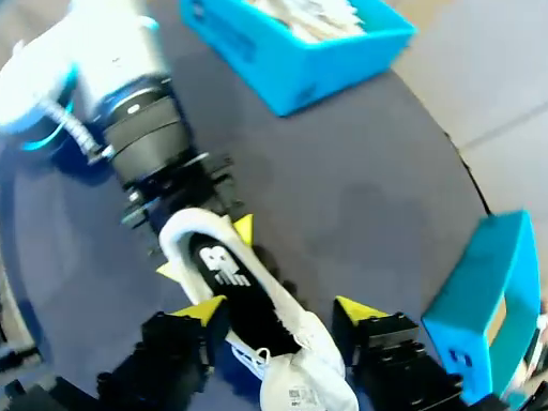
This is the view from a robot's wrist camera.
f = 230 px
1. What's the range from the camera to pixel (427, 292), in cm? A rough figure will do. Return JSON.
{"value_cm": 31}
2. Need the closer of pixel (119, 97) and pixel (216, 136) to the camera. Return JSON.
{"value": "pixel (119, 97)"}
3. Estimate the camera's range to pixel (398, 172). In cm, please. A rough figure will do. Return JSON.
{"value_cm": 34}
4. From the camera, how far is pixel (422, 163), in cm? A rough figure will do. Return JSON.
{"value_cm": 36}
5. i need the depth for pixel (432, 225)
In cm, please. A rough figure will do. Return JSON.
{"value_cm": 33}
